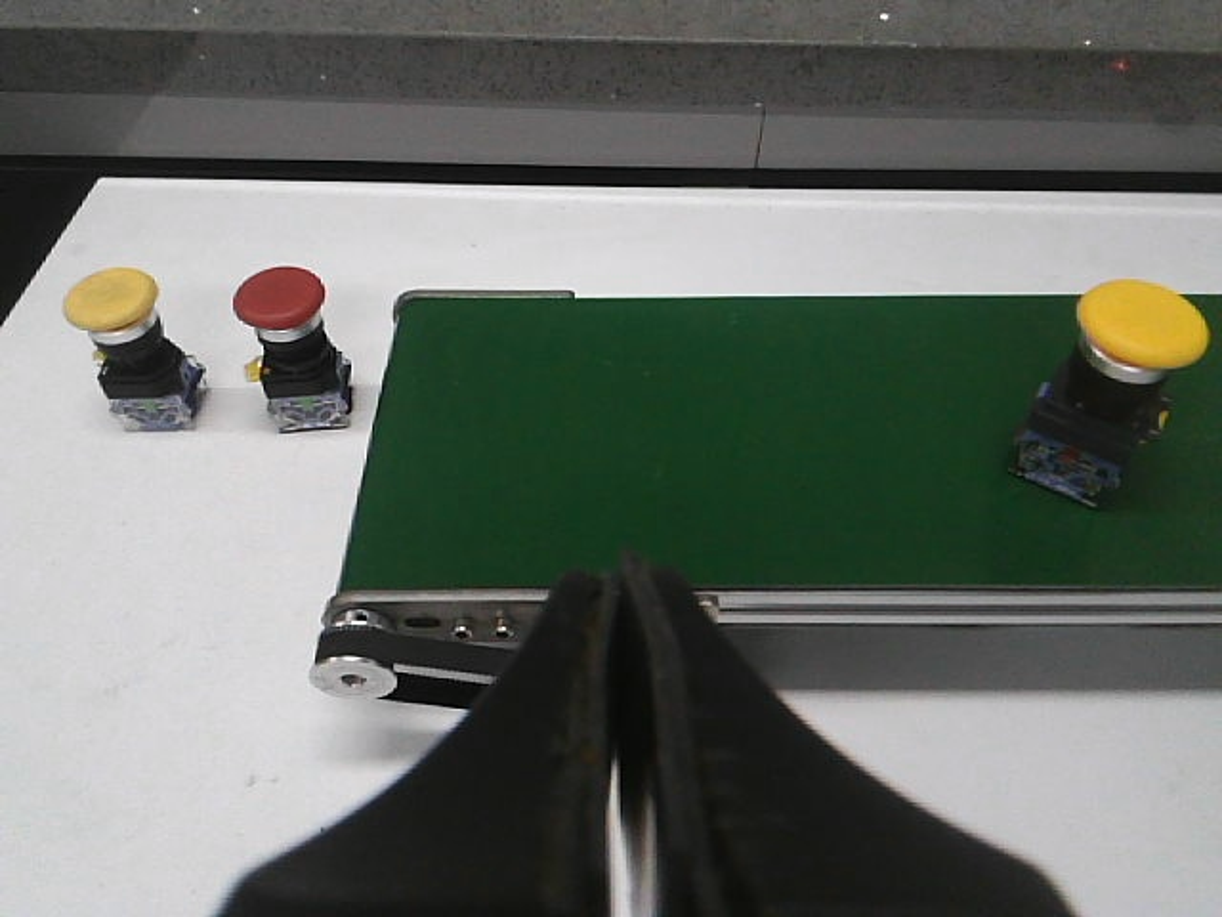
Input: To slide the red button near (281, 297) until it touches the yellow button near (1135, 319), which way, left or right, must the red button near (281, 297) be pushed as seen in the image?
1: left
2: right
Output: 2
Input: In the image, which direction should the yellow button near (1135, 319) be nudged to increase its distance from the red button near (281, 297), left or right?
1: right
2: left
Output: 1
